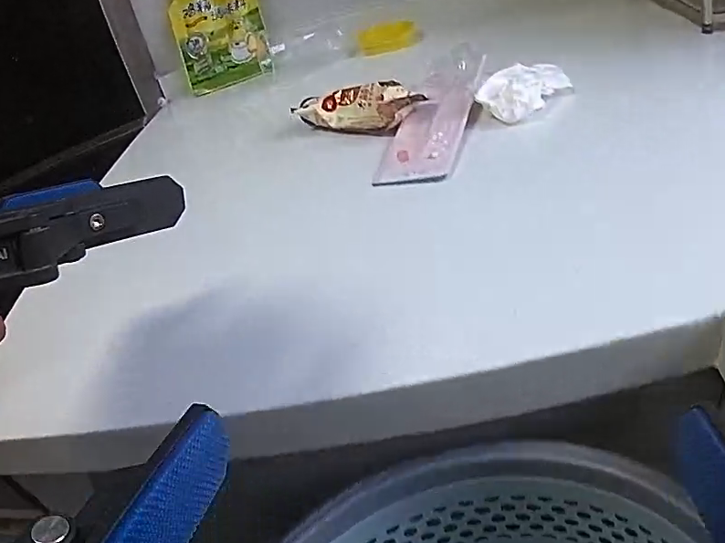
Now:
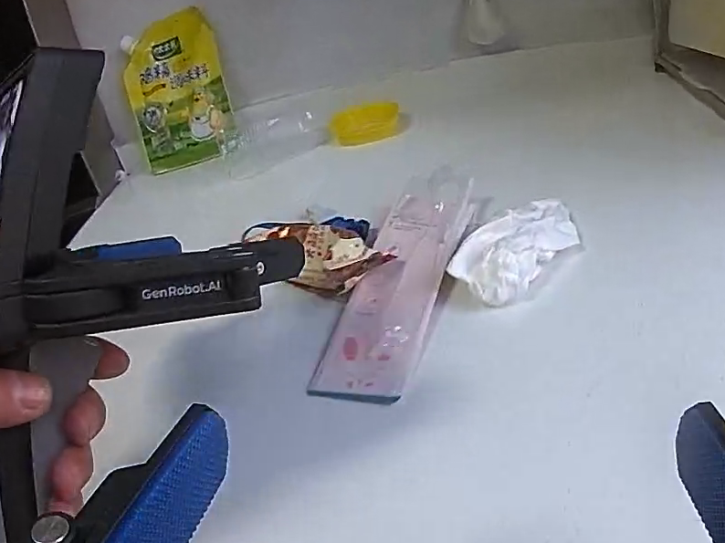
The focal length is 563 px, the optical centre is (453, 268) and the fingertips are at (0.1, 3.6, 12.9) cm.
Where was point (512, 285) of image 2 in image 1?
[524, 106]
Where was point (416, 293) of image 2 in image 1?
[450, 118]
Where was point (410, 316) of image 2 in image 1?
[447, 131]
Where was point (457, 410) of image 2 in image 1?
[486, 195]
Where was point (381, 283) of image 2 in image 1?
[421, 117]
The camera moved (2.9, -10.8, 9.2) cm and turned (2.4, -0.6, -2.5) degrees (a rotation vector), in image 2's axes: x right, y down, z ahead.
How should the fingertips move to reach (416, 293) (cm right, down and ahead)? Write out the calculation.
Match in image 1: (450, 118)
Lens distortion: small
Without the rotation = (450, 118) rotated by (-2.4, 0.6, 2.5) degrees = (462, 143)
Parallax in y = 143 - 293 = -150 px
Pixels from centre = 143 - 268 = -125 px
Depth = (focal length · move down - pixels from centre · move ahead) / parallax = (563 · (-10.8) - (-125) · 9.2) / (-150) = (-6080.4 - (-1150)) / (-150) = -4930.4 / (-150) = 32.9 cm
Right of the camera = (x - centre x) · depth / focal length = (416 - 453) · 32.9 / 563 = -2.2 cm
Down from the camera = (y - centre y) · depth / focal length = (293 - 268) · 32.9 / 563 = 1.5 cm
From the fingertips = (right, down, depth) - fingertips = (-2.2, 1.5, 32.9) - (0.1, 3.6, 12.9) = (-2.3, -2.1, 20.0) cm
Between the fingers? no
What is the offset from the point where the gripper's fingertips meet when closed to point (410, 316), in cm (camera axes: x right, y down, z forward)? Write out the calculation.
Match in image 1: (447, 131)
Lens distortion: small
Without the rotation = (447, 131) rotated by (-2.4, 0.6, 2.5) degrees = (458, 156)
Parallax in y = 156 - 316 = -160 px
Pixels from centre = 156 - 268 = -112 px
Depth = (focal length · move down - pixels from centre · move ahead) / parallax = (563 · (-10.8) - (-112) · 9.2) / (-160) = (-6080.4 - (-1030.4)) / (-160) = -5050 / (-160) = 31.6 cm
Right of the camera = (x - centre x) · depth / focal length = (410 - 453) · 31.6 / 563 = -2.4 cm
Down from the camera = (y - centre y) · depth / focal length = (316 - 268) · 31.6 / 563 = 2.7 cm
From the fingertips = (right, down, depth) - fingertips = (-2.4, 2.7, 31.6) - (0.1, 3.6, 12.9) = (-2.5, -0.9, 18.7) cm
Between the fingers? no
